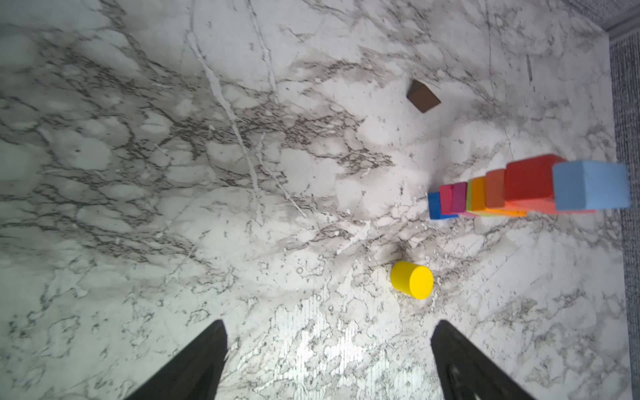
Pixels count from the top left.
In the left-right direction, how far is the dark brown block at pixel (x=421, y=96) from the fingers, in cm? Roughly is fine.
11 to the right
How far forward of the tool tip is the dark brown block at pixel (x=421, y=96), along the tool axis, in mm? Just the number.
212
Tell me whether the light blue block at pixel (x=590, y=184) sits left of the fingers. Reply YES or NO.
NO.
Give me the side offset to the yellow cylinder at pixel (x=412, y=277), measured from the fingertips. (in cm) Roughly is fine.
8 to the right
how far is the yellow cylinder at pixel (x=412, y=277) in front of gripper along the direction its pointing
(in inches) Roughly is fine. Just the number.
4
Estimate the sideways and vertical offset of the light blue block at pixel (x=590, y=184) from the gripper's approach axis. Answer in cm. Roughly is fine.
16 to the right; 4 up
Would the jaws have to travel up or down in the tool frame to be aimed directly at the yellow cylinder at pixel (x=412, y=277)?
down
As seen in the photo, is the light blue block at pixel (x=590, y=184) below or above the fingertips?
Above.
